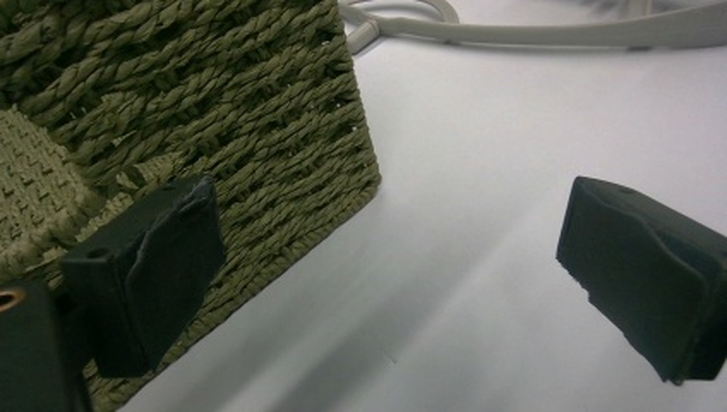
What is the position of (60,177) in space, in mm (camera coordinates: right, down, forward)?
(-183, -17, 222)

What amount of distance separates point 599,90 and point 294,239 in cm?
17.7

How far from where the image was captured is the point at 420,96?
0.223m

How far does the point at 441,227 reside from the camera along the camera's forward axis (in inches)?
6.26

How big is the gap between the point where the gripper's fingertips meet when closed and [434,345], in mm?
51

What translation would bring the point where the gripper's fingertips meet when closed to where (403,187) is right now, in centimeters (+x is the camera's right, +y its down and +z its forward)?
(0.9, -1.1, 6.7)

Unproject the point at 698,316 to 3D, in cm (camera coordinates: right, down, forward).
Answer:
(5.5, 1.8, 6.0)

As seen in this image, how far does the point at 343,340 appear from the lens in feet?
0.442

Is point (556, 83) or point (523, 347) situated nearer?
point (523, 347)

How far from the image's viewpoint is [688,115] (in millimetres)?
173

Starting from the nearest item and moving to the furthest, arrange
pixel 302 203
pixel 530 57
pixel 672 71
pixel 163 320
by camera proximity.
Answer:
pixel 163 320 → pixel 302 203 → pixel 672 71 → pixel 530 57

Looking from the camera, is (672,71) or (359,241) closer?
(359,241)

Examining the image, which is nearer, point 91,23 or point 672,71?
point 91,23

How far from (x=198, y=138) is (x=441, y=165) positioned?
0.115m

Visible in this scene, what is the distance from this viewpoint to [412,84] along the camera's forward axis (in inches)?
9.17

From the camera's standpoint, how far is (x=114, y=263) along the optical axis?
59 mm

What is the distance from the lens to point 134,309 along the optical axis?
6.2cm

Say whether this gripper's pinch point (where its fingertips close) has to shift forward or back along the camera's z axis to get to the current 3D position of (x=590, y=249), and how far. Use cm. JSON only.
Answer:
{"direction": "back", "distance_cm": 3.0}

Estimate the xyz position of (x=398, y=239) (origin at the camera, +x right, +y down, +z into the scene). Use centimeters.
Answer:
(1.5, 1.4, 15.9)

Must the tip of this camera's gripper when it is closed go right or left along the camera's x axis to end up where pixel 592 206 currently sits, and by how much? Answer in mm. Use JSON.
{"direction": "right", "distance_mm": 40}

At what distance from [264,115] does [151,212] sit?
0.182 ft

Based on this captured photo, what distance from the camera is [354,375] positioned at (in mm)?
126

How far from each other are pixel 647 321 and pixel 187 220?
0.302ft

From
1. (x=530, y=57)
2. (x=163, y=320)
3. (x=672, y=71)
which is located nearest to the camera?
(x=163, y=320)

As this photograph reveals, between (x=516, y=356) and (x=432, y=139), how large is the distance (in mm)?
113

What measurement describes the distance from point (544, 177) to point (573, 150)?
2.3 centimetres

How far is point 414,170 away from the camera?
0.184 metres
